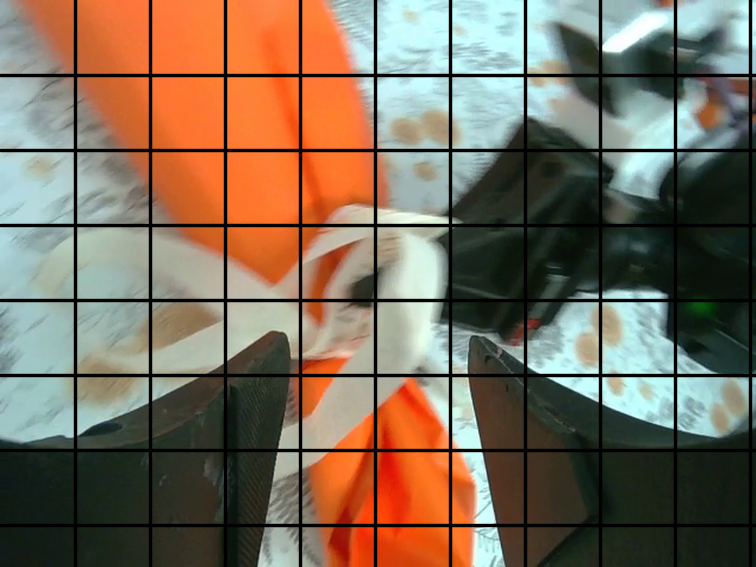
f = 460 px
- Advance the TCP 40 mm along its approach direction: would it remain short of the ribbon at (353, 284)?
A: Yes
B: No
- A
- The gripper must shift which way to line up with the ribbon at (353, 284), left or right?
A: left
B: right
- A
